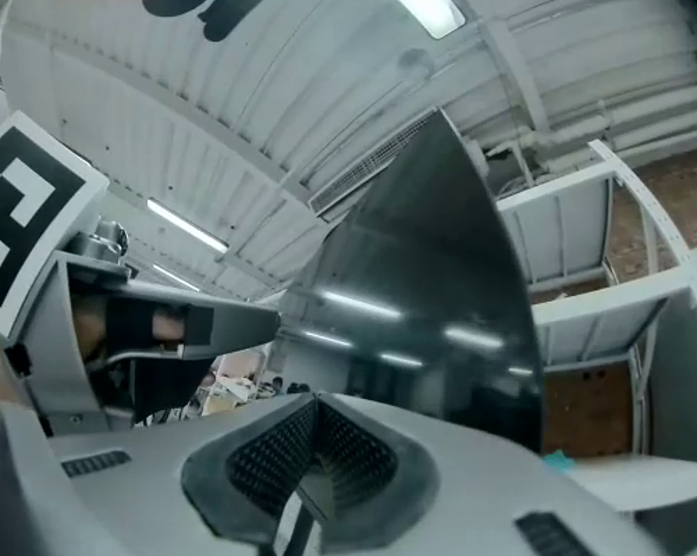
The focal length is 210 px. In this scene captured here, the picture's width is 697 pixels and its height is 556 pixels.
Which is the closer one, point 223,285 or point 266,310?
point 266,310

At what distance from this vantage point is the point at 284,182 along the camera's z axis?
168.4 centimetres

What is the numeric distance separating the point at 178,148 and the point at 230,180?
0.700 meters

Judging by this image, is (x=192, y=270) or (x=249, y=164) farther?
(x=192, y=270)

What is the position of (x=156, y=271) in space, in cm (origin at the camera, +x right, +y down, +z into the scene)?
(-446.8, -21.6, 371.8)

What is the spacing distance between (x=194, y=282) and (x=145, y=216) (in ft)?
6.375

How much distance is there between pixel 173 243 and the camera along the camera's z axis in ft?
10.758

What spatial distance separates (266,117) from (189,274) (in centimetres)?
424.0

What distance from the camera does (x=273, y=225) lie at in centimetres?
255.7

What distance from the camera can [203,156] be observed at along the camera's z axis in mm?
1735

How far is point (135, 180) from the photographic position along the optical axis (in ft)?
6.524

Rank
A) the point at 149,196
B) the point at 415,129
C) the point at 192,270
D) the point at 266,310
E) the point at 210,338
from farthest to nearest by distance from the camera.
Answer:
the point at 192,270, the point at 149,196, the point at 415,129, the point at 266,310, the point at 210,338

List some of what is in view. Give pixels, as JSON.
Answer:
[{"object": "screen", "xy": [422, 289]}]

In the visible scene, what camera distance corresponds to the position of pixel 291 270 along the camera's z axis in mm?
3396

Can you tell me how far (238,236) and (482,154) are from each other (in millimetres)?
3018

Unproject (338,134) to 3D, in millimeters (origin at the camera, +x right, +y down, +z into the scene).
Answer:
(-46, -1141, 1503)

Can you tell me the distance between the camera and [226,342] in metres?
0.089

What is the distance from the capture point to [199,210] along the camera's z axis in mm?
2457
